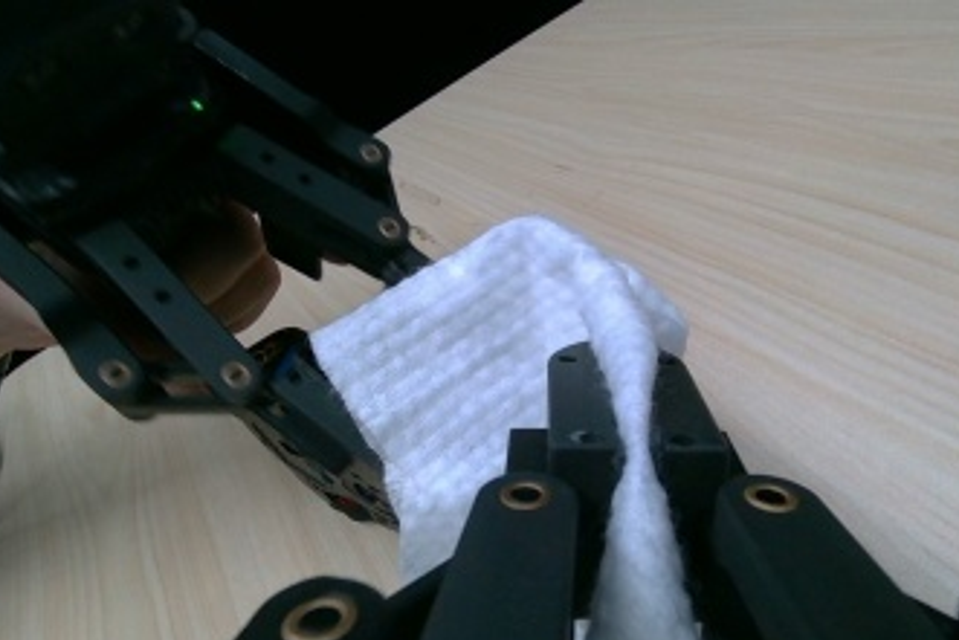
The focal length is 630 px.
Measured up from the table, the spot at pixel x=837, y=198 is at 0.000 m.
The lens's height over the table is 0.160 m.
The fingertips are 0.080 m off the table.
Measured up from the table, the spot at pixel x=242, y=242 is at 0.092 m.
